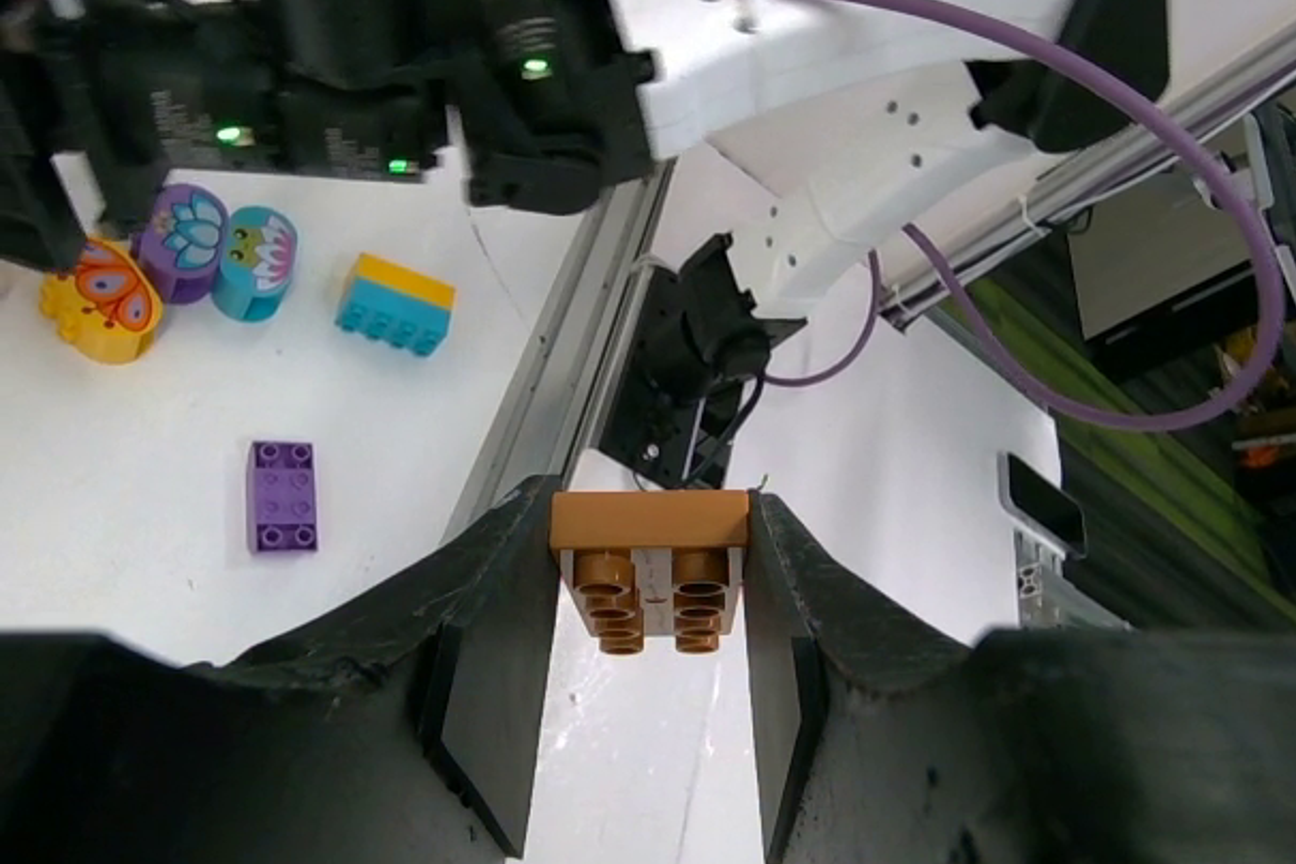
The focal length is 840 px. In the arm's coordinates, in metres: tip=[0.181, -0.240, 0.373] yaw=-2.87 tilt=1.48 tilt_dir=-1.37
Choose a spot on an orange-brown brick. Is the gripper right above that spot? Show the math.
Orange-brown brick: pixel (653, 567)
Where the gripper would land: (241, 777)
Offset right in the image ≈ 0.000 m
Offset up in the image ≈ -0.012 m, after correcting for the viewing angle (in raw pixels, the point is above the landing spot)
Image right, in the arm's axes = (cos(yaw), sin(yaw)) = (cos(-2.87), sin(-2.87)) = (-0.963, -0.268)
Image up, in the arm's axes = (-sin(yaw), cos(yaw)) = (0.268, -0.963)
Move = offset right * image right + offset up * image up = 0.000 * (-0.963, -0.268) + (-0.012) * (0.268, -0.963) = (-0.003, 0.012) m
Target = tip + move = (0.181, -0.240) + (-0.003, 0.012) = (0.178, -0.228) m
Length of the move = sqrt((-0.003)^2 + 0.012^2) = 0.012 m
Lined up (within 0.02 m)? 0.012 < 0.02, so yes
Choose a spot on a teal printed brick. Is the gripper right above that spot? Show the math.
Teal printed brick: pixel (253, 266)
Where the gripper would land: (241, 777)
Offset right in the image ≈ -0.072 m
Offset up in the image ≈ 0.261 m
Image right, in the arm's axes = (cos(yaw), sin(yaw)) = (cos(-2.87), sin(-2.87)) = (-0.963, -0.268)
Image up, in the arm's axes = (-sin(yaw), cos(yaw)) = (0.268, -0.963)
Move = offset right * image right + offset up * image up = -0.072 * (-0.963, -0.268) + 0.261 * (0.268, -0.963) = (0.139, -0.232) m
Target = tip + move = (0.181, -0.240) + (0.139, -0.232) = (0.320, -0.472) m
Length of the move = sqrt(0.139^2 + (-0.232)^2) = 0.270 m
Lined up (within 0.02 m)? 0.270 >= 0.02, so no
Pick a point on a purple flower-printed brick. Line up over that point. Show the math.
Purple flower-printed brick: pixel (184, 240)
Where the gripper would land: (241, 777)
Offset right in the image ≈ -0.107 m
Offset up in the image ≈ 0.259 m
Image right, in the arm's axes = (cos(yaw), sin(yaw)) = (cos(-2.87), sin(-2.87)) = (-0.963, -0.268)
Image up, in the arm's axes = (-sin(yaw), cos(yaw)) = (0.268, -0.963)
Move = offset right * image right + offset up * image up = -0.107 * (-0.963, -0.268) + 0.259 * (0.268, -0.963) = (0.172, -0.221) m
Target = tip + move = (0.181, -0.240) + (0.172, -0.221) = (0.353, -0.461) m
Length of the move = sqrt(0.172^2 + (-0.221)^2) = 0.280 m
Lined up to begin with (within 0.02 m)? 0.280 >= 0.02, so no
